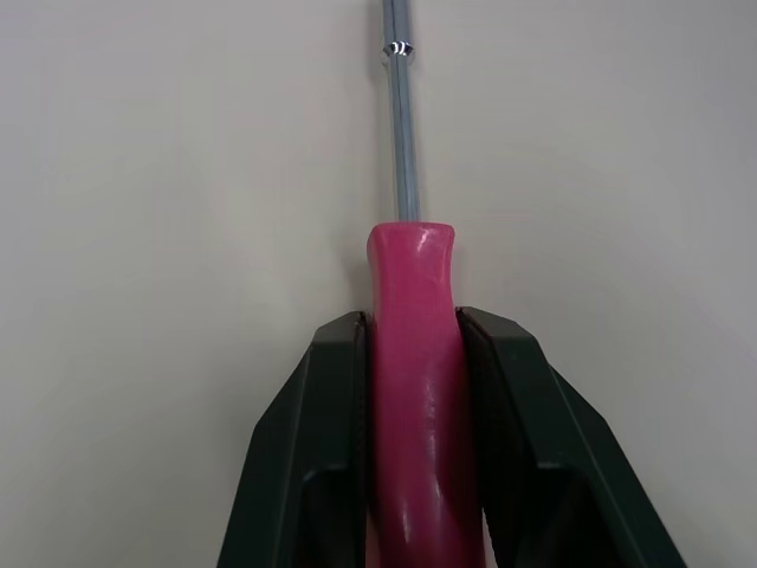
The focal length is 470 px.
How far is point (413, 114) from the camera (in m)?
0.122
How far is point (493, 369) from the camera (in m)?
0.071
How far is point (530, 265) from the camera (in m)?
0.108
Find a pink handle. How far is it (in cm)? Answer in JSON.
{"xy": [427, 514], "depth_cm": 6.9}
